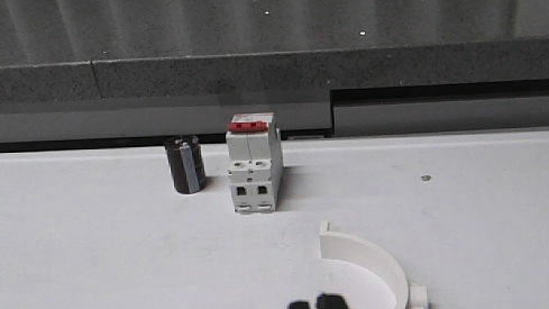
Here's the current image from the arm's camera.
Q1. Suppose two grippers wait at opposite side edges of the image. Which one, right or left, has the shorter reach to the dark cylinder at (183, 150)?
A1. left

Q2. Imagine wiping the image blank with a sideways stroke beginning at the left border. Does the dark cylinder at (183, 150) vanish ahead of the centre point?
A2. yes

